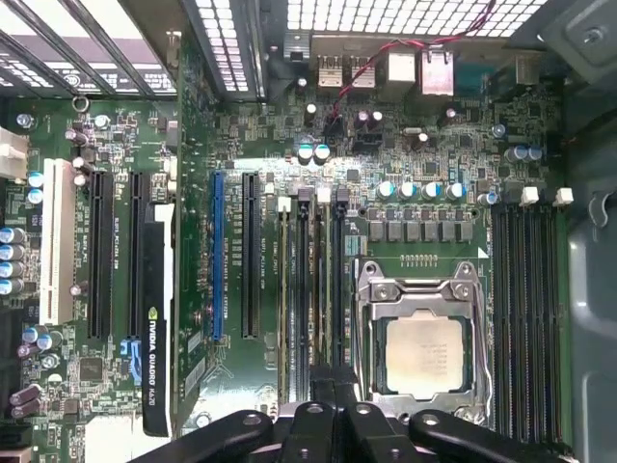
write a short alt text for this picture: A top-down view inside an open computer case, with a black gripper reaching in from the bottom edge.
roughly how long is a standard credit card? about 8.6 cm
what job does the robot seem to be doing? It looks like it's working on the inside of a desktop computer, perhaps assembling it or taking it apart.
Check whether the distance from the camera to the point at [94, 107] exceeds 20 in. Yes or no? No.
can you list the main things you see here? circuit board, processor, memory slots, graphics card, capacitors, black gripper
